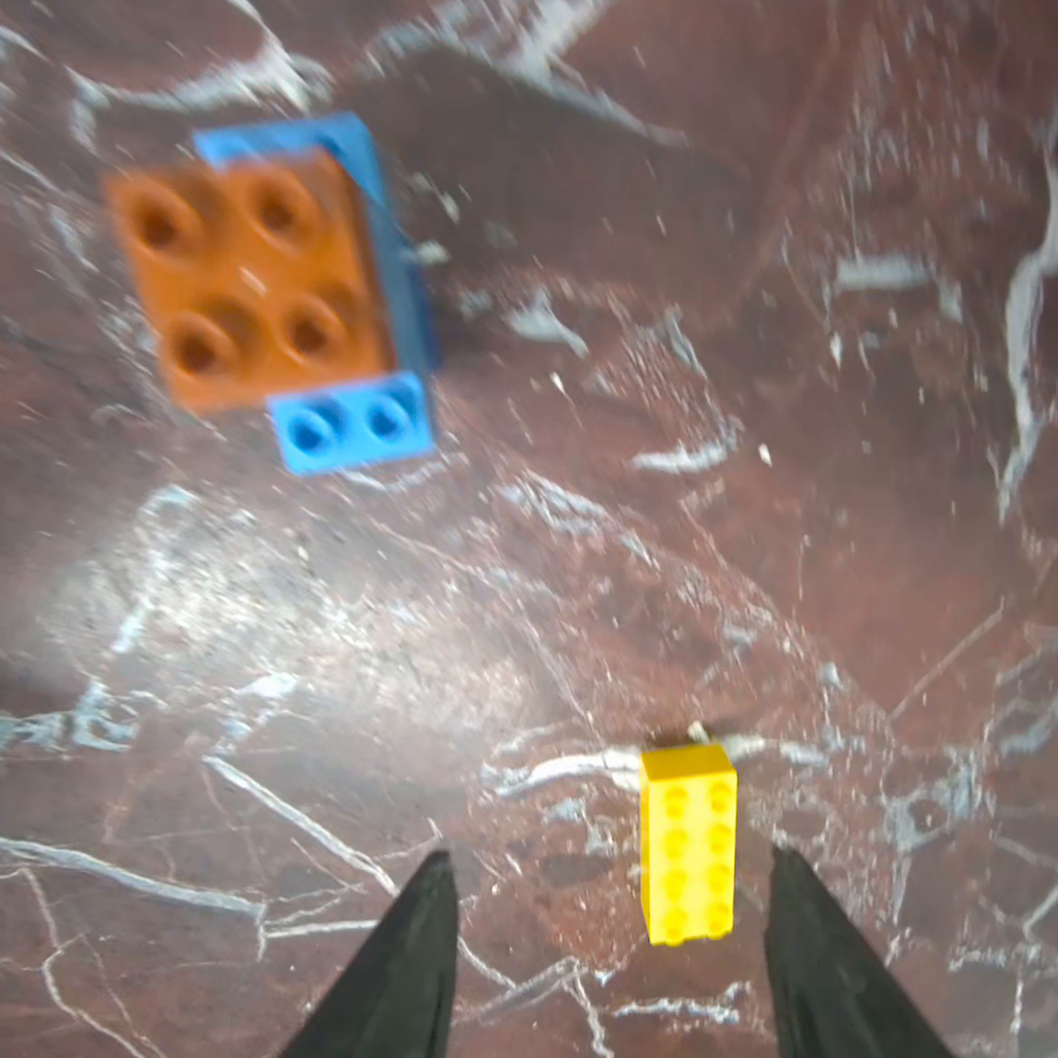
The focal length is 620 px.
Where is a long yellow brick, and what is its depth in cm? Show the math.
Position in the image: (688, 847)
Opposite edges: (640, 844), (736, 843)
Size in the image = sqrt((736 - 640)^2 + (844 - 843)^2) = 96 px
Real size: about 3.5 cm
Depth = focal length * real size / size in the image = 620 * 3.5 / 96 = 22.6 cm
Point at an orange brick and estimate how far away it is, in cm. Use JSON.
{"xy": [253, 283], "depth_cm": 9.3}
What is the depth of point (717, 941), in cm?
26.2
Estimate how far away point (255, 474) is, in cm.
19.1
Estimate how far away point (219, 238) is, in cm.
9.1
